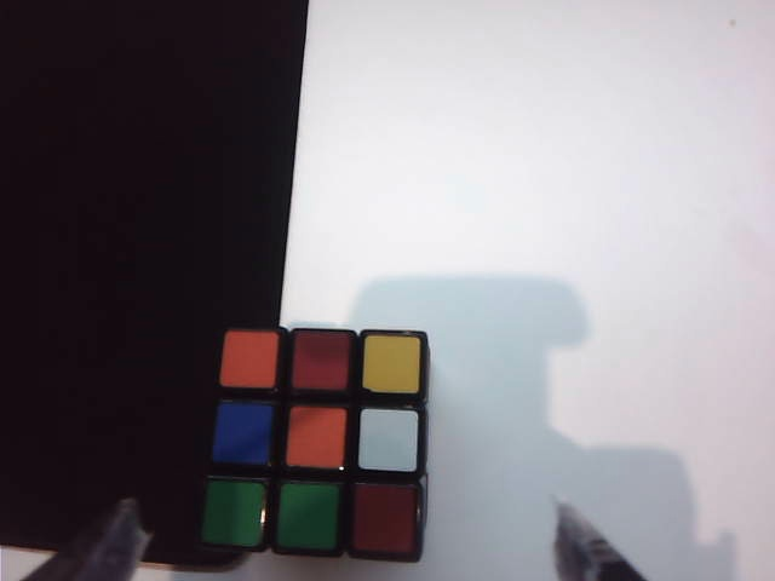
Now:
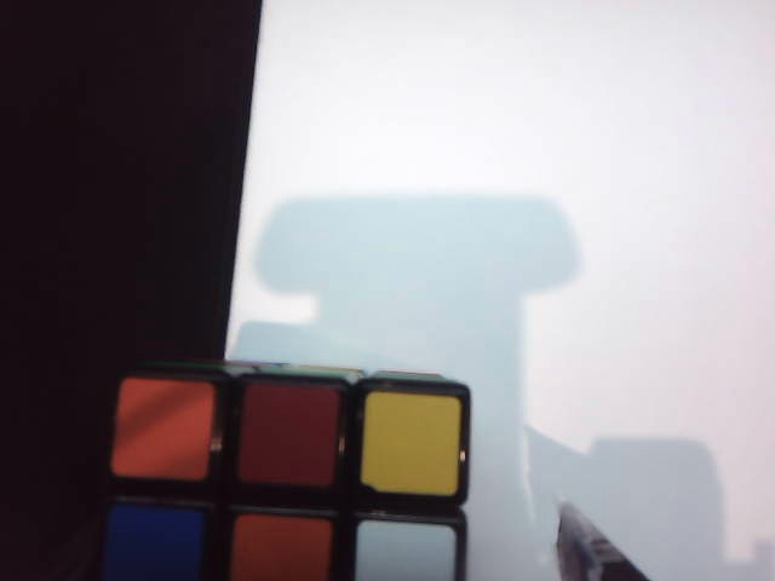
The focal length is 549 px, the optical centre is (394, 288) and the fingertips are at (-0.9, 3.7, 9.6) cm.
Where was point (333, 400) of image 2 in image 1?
[346, 341]
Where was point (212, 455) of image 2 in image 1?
[277, 374]
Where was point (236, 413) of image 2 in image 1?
[291, 351]
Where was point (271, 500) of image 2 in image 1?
[311, 399]
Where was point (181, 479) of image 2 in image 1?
[260, 388]
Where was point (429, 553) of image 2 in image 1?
[402, 427]
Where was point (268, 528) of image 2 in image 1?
[309, 414]
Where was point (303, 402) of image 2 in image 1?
[328, 343]
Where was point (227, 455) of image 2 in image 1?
[285, 374]
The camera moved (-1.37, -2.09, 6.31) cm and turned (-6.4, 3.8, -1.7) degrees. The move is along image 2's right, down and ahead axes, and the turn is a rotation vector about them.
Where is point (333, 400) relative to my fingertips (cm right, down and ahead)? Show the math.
In image 1: (346, 341)
Lens distortion: small
Without the rotation = (346, 341) rotated by (6.4, -3.8, 1.7) degrees = (309, 278)
Disparity in y = 278 - 400 = -122 px
Pixels from centre = 278 - 288 = -10 px
Depth = (focal length · move down - pixels from centre · move ahead) / disparity = (549 · (-2.09) - (-10) · 6.31) / (-122) = (-1147.41 - (-63.1)) / (-122) = -1084.31 / (-122) = 8.9 cm
Right of the camera = (x - centre x) · depth / focal length = (333 - 394) · 8.9 / 549 = -1.0 cm
Down from the camera = (y - centre y) · depth / focal length = (400 - 288) · 8.9 / 549 = 1.8 cm
From the fingertips = (right, down, depth) - fingertips = (-1.0, 1.8, 8.9) - (-0.9, 3.7, 9.6) = (-0.1, -1.9, -0.7) cm
Would the fingertips close on that exact spot? no
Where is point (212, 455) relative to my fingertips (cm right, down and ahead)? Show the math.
In image 1: (277, 374)
Lens distortion: small
Without the rotation = (277, 374) rotated by (6.4, -3.8, 1.7) degrees = (238, 309)
Disparity in y = 309 - 455 = -146 px
Pixels from centre = 309 - 288 = 21 px
Depth = (focal length · move down - pixels from centre · move ahead) / disparity = (549 · (-2.09) - 21 · 6.31) / (-146) = (-1147.41 - 132.51) / (-146) = -1279.92 / (-146) = 8.8 cm
Right of the camera = (x - centre x) · depth / focal length = (212 - 394) · 8.8 / 549 = -2.9 cm
Down from the camera = (y - centre y) · depth / focal length = (455 - 288) · 8.8 / 549 = 2.7 cm
From the fingertips = (right, down, depth) - fingertips = (-2.9, 2.7, 8.8) - (-0.9, 3.7, 9.6) = (-2.0, -1.0, -0.8) cm
Would the fingertips close on that exact spot? maybe
